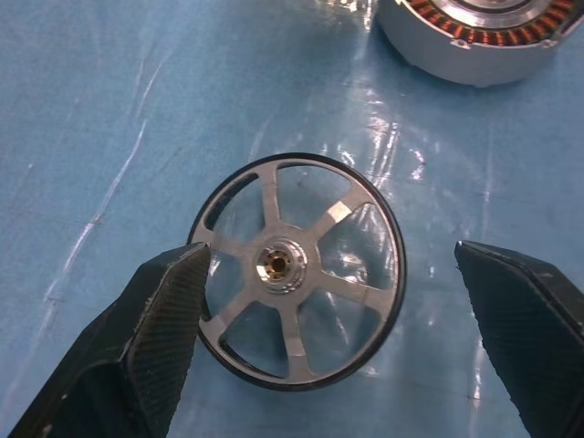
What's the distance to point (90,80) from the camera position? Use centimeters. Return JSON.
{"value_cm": 18.3}
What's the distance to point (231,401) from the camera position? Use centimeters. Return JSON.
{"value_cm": 13.6}
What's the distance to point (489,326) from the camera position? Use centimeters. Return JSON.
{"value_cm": 8.6}
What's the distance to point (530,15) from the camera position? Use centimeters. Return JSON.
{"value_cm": 14.6}
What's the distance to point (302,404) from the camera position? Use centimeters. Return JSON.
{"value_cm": 13.5}
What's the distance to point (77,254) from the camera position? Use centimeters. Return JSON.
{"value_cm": 15.9}
